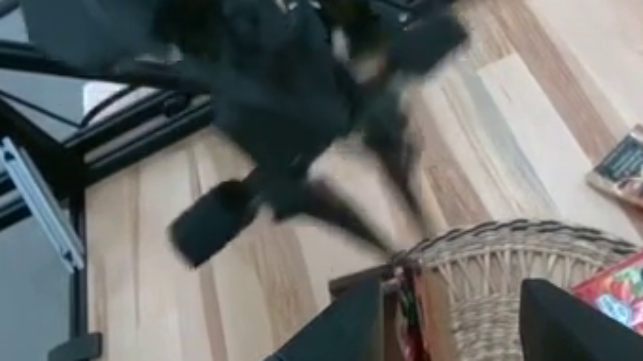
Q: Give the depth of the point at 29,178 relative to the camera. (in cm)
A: 66.8 cm
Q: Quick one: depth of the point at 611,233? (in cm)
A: 45.3 cm
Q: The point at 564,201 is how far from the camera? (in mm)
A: 483 mm
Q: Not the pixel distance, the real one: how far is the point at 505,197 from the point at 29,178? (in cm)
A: 48.2 cm
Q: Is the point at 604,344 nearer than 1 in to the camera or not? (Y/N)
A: N
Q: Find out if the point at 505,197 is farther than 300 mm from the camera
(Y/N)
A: Y
